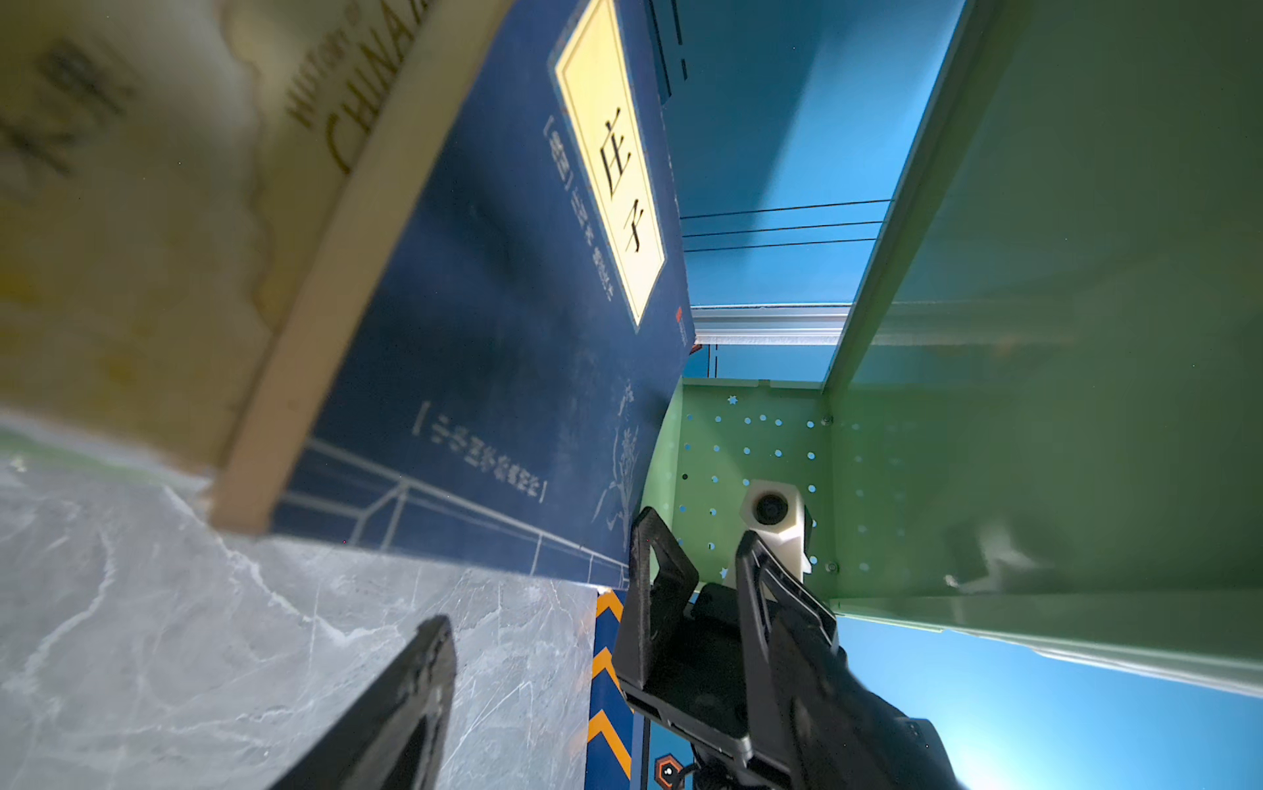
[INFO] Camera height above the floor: 196 millimeters.
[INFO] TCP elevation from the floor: 170 millimeters.
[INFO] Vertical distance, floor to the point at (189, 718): 0 millimeters.
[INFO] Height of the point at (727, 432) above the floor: 175 millimeters.
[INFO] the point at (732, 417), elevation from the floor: 179 millimeters.
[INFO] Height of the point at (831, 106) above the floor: 241 millimeters.
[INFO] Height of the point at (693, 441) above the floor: 141 millimeters.
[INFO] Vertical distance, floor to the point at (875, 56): 259 millimeters.
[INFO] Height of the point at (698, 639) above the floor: 174 millimeters.
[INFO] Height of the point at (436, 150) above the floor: 152 millimeters.
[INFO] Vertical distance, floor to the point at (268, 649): 0 millimeters.
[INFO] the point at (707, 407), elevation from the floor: 153 millimeters.
